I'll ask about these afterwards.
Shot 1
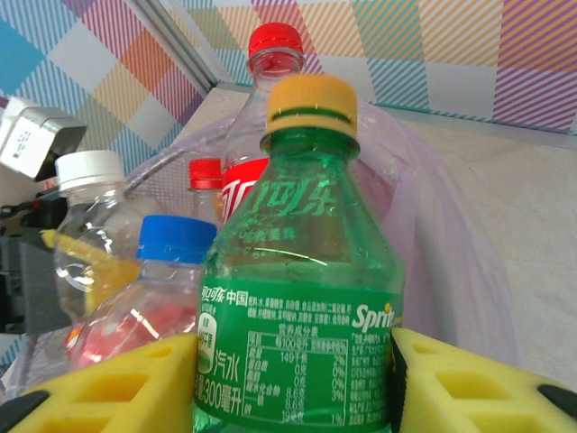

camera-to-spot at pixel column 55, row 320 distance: 20.0 centimetres
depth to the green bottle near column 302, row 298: 7.4 centimetres
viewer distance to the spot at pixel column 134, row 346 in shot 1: 11.9 centimetres
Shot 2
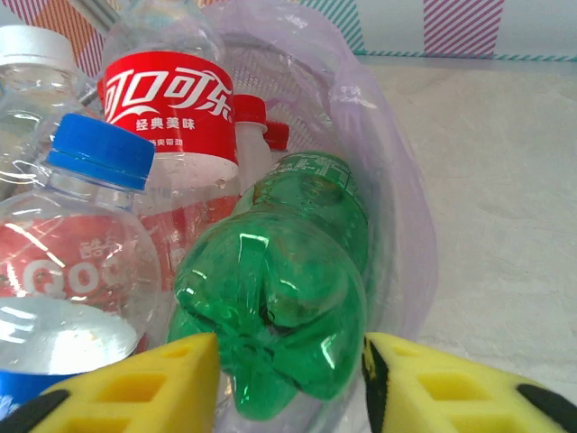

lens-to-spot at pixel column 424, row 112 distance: 45.3 centimetres
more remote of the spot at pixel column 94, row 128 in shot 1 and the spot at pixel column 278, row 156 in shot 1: the spot at pixel column 94, row 128 in shot 1
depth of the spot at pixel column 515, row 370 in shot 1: 6.8 centimetres
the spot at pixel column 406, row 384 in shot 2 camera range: 6.4 centimetres
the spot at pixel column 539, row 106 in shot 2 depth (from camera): 40.4 centimetres
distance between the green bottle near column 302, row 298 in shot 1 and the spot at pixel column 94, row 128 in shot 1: 73.4 centimetres
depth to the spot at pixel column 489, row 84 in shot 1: 43.9 centimetres
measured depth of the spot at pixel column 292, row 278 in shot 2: 10.0 centimetres
